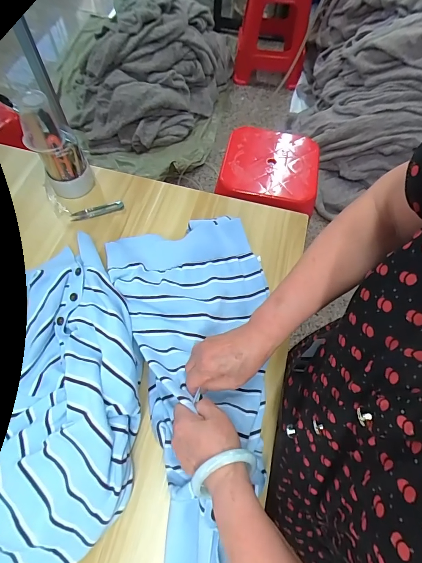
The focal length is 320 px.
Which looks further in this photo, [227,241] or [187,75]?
[187,75]

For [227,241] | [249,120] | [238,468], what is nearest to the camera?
[238,468]

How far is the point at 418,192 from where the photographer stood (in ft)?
0.81

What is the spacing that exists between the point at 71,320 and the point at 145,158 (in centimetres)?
139.1

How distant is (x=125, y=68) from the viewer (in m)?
1.68

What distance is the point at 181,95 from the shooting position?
5.826 ft

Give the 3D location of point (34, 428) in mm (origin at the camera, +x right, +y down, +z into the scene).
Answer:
(-230, 191, 423)

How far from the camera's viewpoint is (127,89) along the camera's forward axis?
1.68m

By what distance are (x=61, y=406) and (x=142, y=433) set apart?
123mm

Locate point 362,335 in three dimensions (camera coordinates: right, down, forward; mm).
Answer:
(103, 37, 222)

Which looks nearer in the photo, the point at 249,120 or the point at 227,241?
the point at 227,241

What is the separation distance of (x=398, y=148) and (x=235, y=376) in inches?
59.52

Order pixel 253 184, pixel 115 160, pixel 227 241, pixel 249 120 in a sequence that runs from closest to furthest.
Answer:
pixel 227 241
pixel 253 184
pixel 115 160
pixel 249 120

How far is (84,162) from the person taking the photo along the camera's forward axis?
0.65 metres

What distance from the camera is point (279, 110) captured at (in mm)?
2006

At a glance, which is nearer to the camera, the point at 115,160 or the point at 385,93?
the point at 385,93

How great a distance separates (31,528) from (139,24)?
210.3 cm

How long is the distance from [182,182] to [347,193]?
2.652 feet

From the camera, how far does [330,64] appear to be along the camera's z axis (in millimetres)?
1748

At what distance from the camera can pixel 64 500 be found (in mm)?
367

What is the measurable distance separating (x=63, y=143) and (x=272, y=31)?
2.26 m

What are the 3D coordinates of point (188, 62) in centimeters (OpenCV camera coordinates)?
(-12.4, -119.5, 177.4)

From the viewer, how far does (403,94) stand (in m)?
1.41
